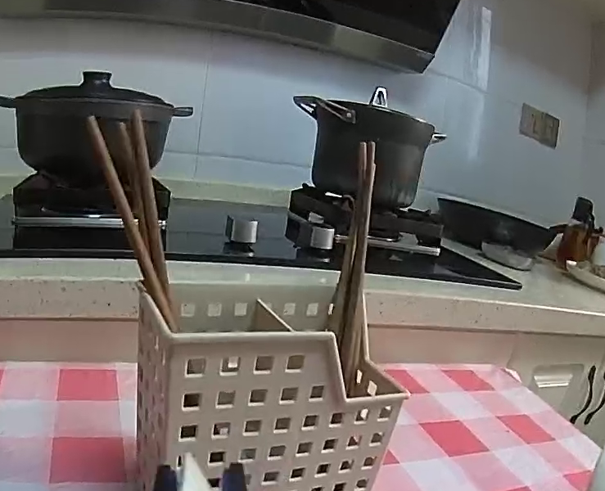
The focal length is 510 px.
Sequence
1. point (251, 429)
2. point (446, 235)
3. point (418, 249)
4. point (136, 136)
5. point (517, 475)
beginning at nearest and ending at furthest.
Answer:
point (251, 429), point (136, 136), point (517, 475), point (418, 249), point (446, 235)

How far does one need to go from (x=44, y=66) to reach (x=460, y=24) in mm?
1014

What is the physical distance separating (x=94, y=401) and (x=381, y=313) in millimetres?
323

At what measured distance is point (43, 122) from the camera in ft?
1.98

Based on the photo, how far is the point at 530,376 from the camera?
76.2 centimetres

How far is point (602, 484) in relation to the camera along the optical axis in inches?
5.41

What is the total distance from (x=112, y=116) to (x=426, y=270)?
47.8 cm

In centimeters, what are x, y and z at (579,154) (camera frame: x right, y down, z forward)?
(92.9, -34.7, 149.8)

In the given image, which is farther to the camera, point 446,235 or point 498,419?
point 446,235

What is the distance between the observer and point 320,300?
13.31 inches

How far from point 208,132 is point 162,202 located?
1.375 ft

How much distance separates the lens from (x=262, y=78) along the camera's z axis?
1.07 m

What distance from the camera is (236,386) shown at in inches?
9.15

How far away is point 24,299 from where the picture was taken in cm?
41.2

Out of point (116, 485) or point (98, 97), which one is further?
point (98, 97)

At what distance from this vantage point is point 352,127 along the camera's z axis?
31.64 inches

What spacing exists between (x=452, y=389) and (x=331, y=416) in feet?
1.13

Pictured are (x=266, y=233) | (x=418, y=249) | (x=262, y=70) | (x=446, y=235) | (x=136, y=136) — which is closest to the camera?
(x=136, y=136)

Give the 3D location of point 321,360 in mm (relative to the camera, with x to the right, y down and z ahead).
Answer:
(10, 57, 250)

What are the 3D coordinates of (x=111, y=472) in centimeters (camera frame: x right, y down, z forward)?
(-13.4, 16.0, 31.4)

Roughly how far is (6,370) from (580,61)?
1755mm

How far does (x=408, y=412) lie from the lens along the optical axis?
0.49 metres

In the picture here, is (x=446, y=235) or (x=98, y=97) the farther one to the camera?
(x=446, y=235)
